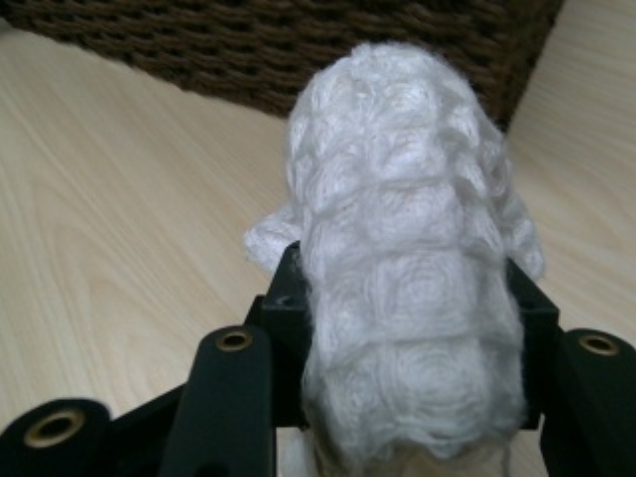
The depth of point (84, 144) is 25 centimeters.
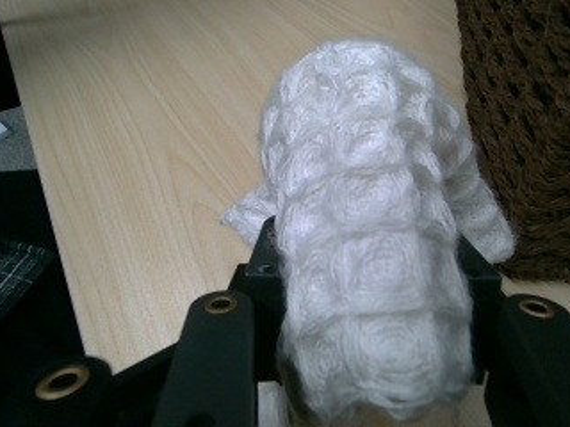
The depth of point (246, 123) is 23 centimeters.
